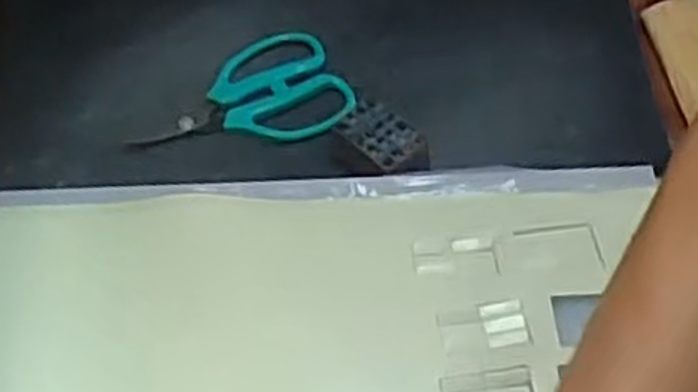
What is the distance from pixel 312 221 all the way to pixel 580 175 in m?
0.149

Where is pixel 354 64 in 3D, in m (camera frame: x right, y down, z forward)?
(0.003, -0.088, 0.682)

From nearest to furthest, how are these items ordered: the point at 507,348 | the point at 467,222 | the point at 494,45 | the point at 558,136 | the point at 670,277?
the point at 670,277, the point at 507,348, the point at 467,222, the point at 558,136, the point at 494,45

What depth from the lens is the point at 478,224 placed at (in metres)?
0.539

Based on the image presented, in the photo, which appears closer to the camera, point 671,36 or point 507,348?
point 507,348

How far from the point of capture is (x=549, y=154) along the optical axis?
0.631 m

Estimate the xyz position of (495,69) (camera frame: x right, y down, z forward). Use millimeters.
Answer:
(99, -86, 687)

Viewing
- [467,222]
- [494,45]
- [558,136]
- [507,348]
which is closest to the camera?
[507,348]

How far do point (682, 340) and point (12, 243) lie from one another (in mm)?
339

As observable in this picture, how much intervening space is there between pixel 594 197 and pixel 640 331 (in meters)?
0.183

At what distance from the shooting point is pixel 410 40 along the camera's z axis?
705 mm

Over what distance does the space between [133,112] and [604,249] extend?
0.308 meters

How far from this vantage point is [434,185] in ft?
1.817

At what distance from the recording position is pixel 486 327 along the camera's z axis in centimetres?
49.8

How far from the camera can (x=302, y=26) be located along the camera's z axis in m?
0.701

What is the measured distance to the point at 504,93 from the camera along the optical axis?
0.665m

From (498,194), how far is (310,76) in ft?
0.578

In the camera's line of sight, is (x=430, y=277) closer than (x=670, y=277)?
No

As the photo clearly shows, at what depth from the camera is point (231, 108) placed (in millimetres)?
650

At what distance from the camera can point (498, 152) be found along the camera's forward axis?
62.2cm

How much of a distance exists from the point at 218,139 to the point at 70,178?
9.6cm

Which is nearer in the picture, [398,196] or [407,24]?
[398,196]

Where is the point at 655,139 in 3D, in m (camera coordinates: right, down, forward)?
(0.184, -0.034, 0.615)
